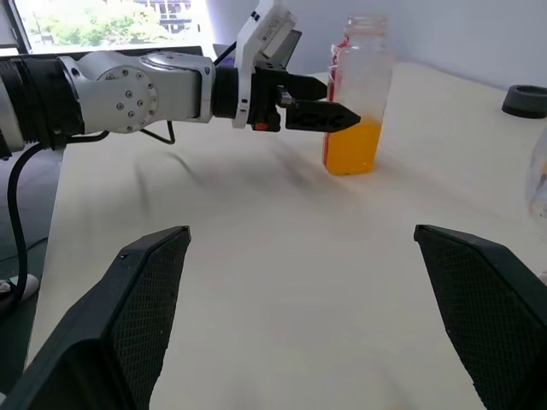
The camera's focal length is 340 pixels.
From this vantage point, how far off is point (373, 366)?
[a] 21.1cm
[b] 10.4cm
[a]
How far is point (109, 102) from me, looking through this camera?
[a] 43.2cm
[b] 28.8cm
[b]
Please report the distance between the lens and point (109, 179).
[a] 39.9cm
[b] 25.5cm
[a]
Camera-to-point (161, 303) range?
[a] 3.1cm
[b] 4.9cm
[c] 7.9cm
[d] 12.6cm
[c]
